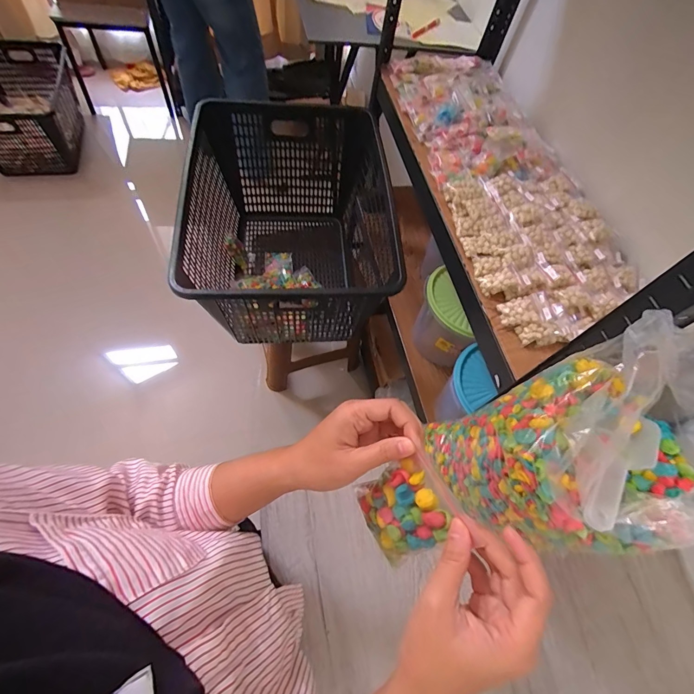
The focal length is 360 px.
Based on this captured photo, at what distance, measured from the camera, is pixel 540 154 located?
2.504 feet

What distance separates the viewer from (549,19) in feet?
2.832

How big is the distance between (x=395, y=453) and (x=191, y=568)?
0.162 m

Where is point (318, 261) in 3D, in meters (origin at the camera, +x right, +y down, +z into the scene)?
(-0.086, -0.261, 1.108)

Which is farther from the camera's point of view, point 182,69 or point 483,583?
point 182,69

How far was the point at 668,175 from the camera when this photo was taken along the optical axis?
80.5 centimetres

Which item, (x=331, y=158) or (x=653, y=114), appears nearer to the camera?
(x=653, y=114)

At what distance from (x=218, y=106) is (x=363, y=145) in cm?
40.4

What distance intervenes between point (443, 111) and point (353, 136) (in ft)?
1.041

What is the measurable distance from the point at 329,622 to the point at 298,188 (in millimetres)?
1054

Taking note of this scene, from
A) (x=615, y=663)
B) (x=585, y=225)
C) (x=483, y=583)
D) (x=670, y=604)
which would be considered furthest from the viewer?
(x=585, y=225)

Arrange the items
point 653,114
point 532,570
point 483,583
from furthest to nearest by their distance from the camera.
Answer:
1. point 653,114
2. point 483,583
3. point 532,570

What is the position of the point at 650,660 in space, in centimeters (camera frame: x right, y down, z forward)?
(39.3, 40.6, 47.1)

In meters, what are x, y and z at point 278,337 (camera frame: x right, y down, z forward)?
(-0.178, -0.026, 0.944)

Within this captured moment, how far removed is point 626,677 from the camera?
1.482 feet

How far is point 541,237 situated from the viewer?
2.117ft

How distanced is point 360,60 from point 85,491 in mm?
2652

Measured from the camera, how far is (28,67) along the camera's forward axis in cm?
180.1

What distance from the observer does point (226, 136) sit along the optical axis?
933 millimetres

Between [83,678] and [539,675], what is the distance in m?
0.531

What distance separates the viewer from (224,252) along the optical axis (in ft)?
3.169

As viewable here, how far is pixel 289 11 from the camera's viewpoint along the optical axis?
211.4cm

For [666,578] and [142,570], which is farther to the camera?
[666,578]
